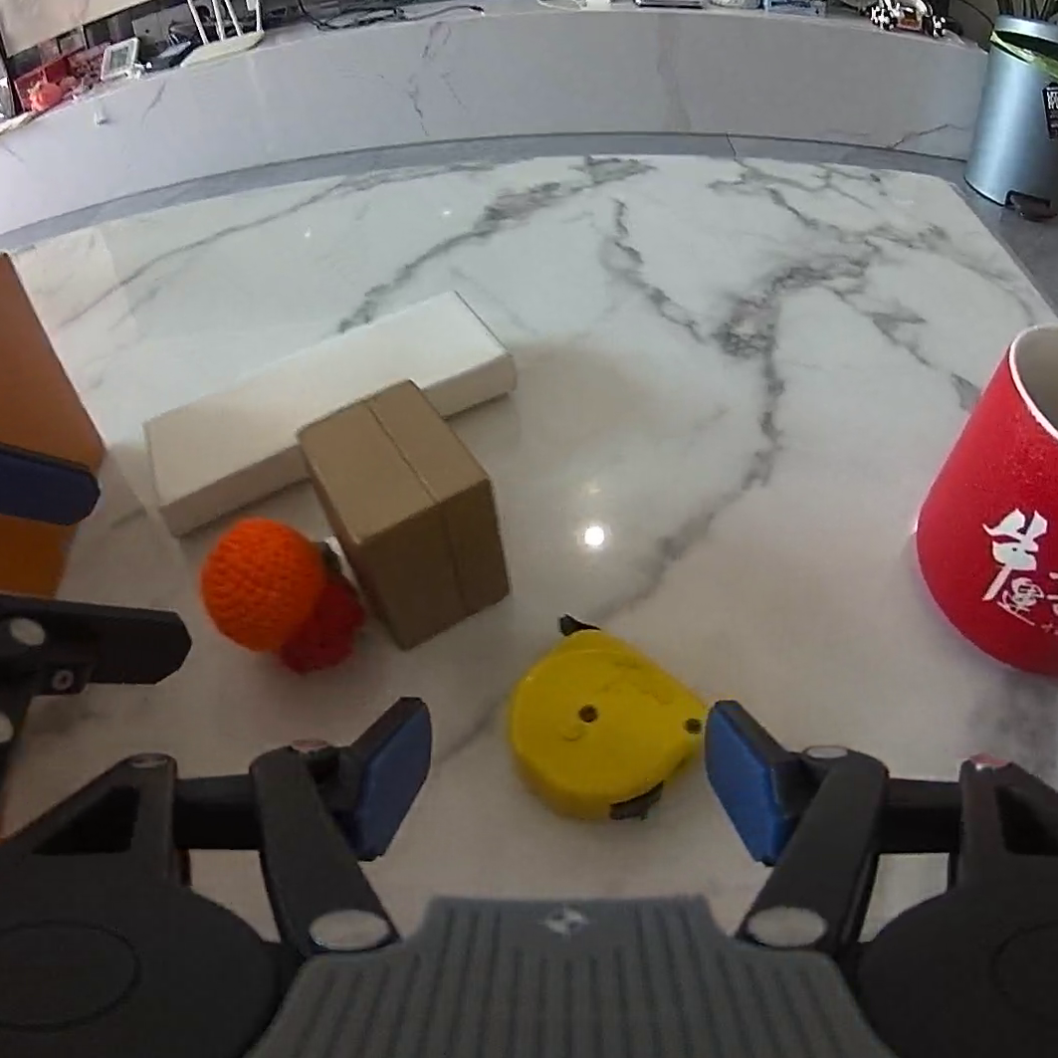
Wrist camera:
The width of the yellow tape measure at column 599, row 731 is 5 cm.
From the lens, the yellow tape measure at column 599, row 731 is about 21 cm away.
